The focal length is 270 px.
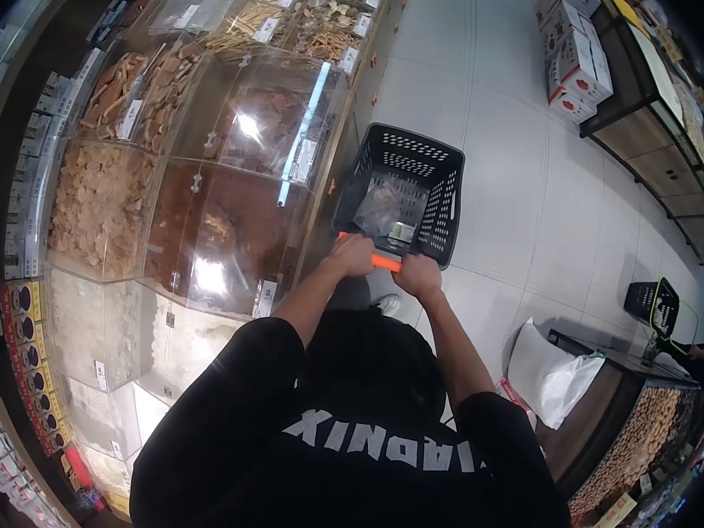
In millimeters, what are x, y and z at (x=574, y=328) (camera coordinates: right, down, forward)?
(1652, 461, 1465)

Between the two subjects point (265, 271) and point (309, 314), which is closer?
point (309, 314)

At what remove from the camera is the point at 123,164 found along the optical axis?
448 millimetres

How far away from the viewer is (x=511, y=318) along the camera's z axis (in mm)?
1396

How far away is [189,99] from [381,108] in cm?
120.8

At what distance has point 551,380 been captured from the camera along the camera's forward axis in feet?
3.320

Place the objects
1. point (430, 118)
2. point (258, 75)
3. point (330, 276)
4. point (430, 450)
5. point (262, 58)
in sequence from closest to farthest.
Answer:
point (430, 450)
point (330, 276)
point (262, 58)
point (258, 75)
point (430, 118)

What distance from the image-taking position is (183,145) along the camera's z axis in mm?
619

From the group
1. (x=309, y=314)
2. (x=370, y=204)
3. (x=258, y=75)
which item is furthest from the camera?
(x=370, y=204)

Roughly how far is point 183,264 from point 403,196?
105.3 cm

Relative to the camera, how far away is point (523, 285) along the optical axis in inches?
54.08

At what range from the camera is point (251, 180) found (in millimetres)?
571

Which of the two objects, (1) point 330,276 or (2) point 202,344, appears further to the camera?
(2) point 202,344

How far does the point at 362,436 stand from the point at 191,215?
564mm

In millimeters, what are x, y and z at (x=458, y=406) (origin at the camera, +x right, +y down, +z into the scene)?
(172, 226, 368)

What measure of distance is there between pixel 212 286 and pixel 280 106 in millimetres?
571

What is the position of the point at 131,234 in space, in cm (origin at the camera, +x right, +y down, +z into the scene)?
(-56.4, -8.0, 52.6)

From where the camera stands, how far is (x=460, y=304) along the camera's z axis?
1.469 meters

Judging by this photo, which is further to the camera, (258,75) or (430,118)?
(430,118)

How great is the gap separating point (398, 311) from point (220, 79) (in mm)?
1263

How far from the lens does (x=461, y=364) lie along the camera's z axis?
399 mm

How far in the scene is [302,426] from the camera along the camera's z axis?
0.734ft

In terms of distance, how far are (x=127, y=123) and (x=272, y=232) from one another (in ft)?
1.530
